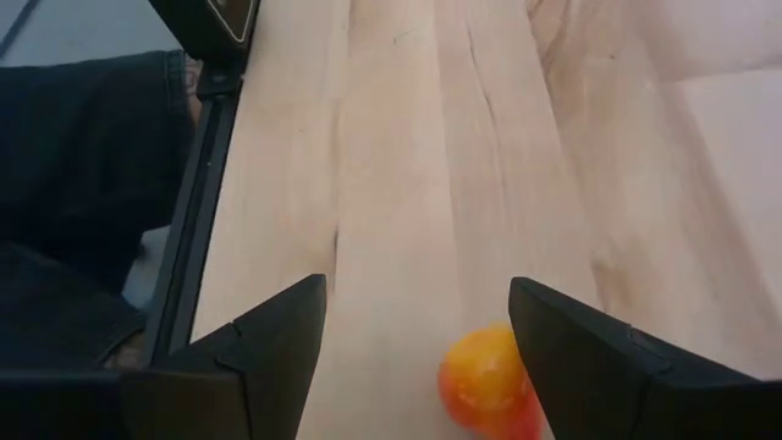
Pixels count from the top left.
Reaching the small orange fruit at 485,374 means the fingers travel 16 mm to the right, 20 mm down and 11 mm back.
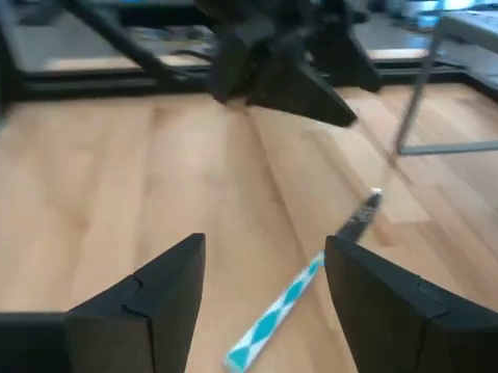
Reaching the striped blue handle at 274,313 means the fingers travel 14 mm to the right, 114 mm down and 101 mm forward.
